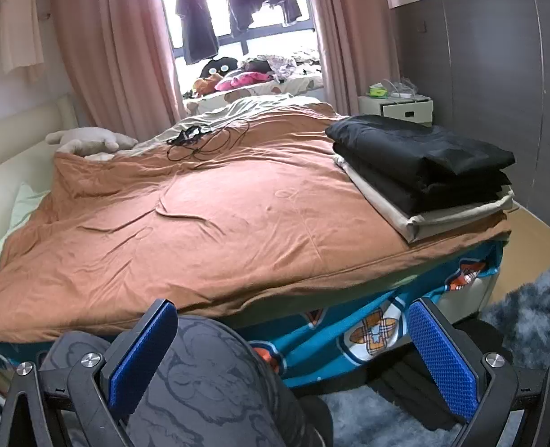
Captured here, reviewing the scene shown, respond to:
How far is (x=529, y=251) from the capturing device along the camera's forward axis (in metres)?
0.787

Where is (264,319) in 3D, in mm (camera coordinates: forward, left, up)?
(492, 21, -177)

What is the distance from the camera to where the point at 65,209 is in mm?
1069

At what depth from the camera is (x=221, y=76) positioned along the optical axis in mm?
2167

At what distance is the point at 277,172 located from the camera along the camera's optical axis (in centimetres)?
84.0

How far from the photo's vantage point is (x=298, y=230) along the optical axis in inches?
21.59

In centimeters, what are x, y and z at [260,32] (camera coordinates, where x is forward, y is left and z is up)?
(231.3, 17.8, 191.3)

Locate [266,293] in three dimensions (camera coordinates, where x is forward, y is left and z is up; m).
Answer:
(0.457, 0.015, -0.118)

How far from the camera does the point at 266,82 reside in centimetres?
189.2

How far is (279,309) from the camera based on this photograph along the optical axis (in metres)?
0.482

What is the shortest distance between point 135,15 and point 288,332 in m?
2.150

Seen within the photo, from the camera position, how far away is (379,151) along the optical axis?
1.547 ft

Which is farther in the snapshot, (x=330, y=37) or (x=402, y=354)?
(x=330, y=37)

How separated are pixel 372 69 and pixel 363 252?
1816 millimetres

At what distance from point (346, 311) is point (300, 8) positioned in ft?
7.583

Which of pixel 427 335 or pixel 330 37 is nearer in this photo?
pixel 427 335

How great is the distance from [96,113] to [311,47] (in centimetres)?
182.2

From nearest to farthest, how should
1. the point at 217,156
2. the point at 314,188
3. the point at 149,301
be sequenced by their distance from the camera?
the point at 149,301 → the point at 314,188 → the point at 217,156

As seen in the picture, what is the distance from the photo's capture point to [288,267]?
464 millimetres

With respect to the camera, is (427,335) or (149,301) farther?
(149,301)

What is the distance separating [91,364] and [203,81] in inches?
97.38

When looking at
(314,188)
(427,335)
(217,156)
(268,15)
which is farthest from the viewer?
(268,15)

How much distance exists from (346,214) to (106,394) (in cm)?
54.0
